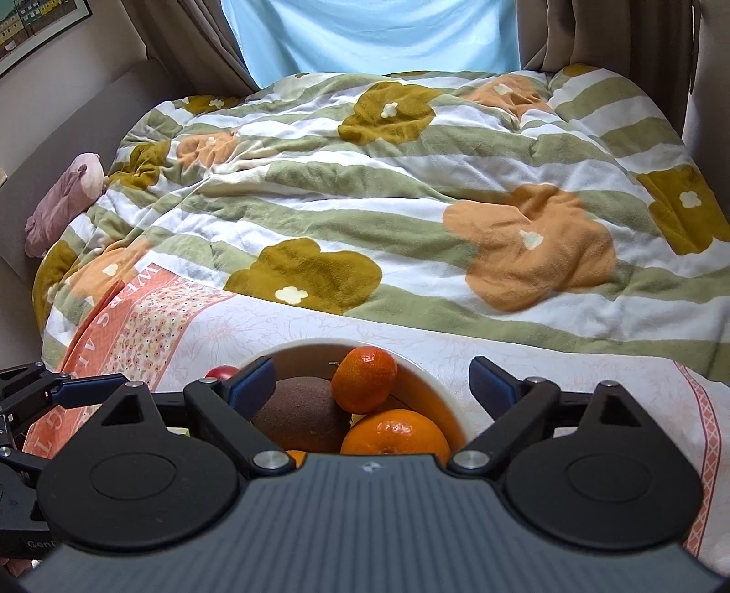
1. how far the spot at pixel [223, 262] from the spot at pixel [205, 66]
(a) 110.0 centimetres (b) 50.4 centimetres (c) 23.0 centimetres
(a)
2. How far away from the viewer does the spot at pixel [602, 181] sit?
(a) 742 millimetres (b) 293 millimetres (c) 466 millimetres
(c)
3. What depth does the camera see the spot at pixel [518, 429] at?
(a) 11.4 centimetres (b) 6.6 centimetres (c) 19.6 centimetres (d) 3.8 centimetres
(b)
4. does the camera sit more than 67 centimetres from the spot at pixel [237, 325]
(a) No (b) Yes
(a)
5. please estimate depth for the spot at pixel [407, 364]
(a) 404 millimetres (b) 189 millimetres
(b)
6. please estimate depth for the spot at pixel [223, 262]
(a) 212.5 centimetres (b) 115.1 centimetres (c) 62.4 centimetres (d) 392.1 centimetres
(c)
